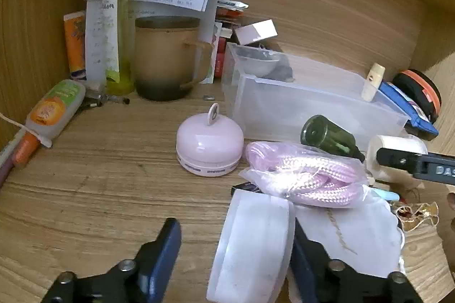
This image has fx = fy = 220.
Wider than 10 cm? I mean the pink round gadget seen at [209, 146]. Answer: no
From this vantage point, how far off is the pink round gadget seen at [209, 146] (centimeters)? Number only. Answer: 18.0
What is the depth value of the brown mug seen at [171, 56] (centimeters)? Number only. Answer: 24.4
Estimate depth: the green bottle seen at [329, 136]. Answer in centimeters. Number only. Answer: 20.7
Which one is deeper in the image, the round translucent white container seen at [254, 254] or the yellow spray bottle seen at [117, 24]? Answer: yellow spray bottle
